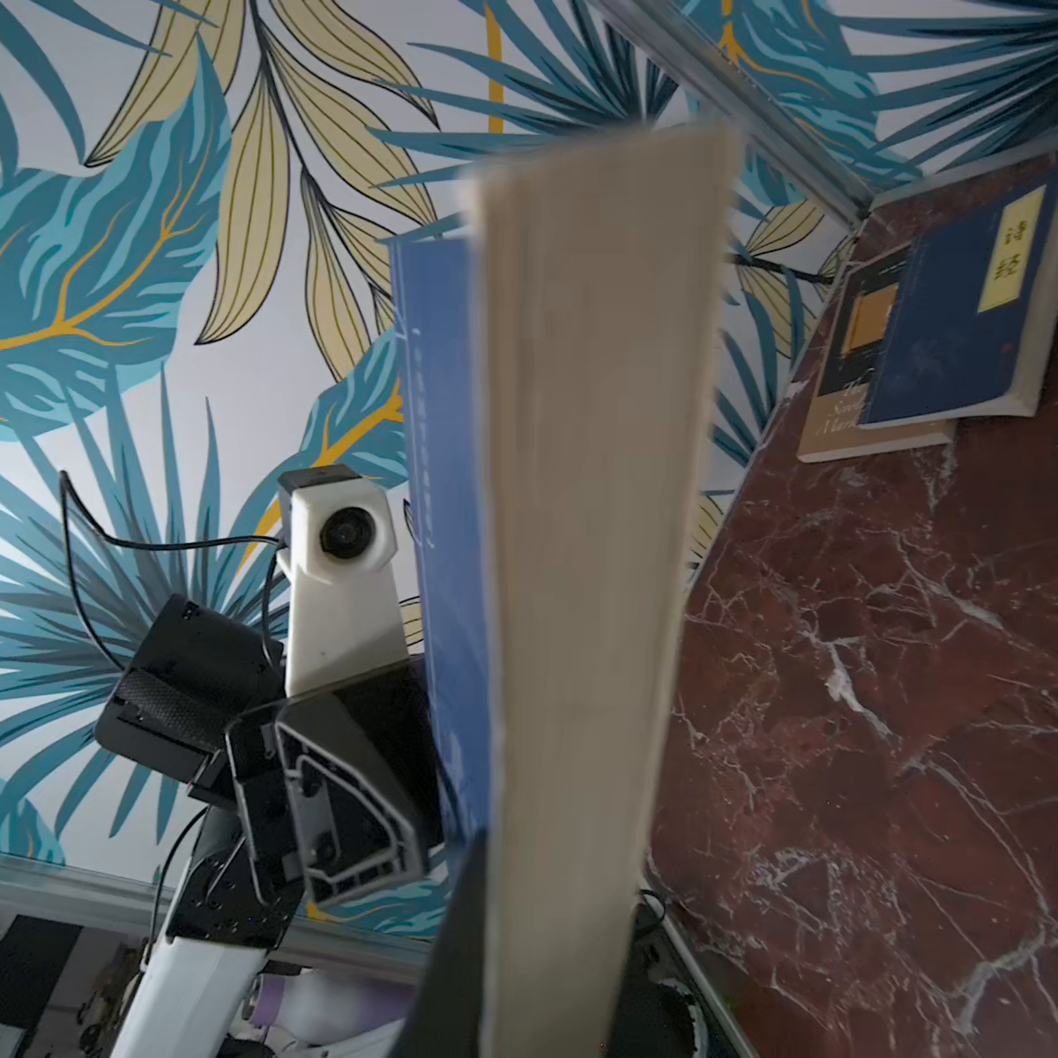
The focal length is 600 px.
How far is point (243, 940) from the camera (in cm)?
30.3
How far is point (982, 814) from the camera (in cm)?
37.1
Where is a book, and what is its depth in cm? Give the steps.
Position in the image: (964, 358)
Edges: (903, 279), (1055, 318)
Size in the image = √((1055 − 903)² + (318 − 279)²) = 157 px
Physical size ≈ 13.5 cm
Distance from the camera = focal length × physical size ÷ size in the image = 600 × 13.5 ÷ 157 = 51.6 cm
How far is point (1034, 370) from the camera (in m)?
0.433
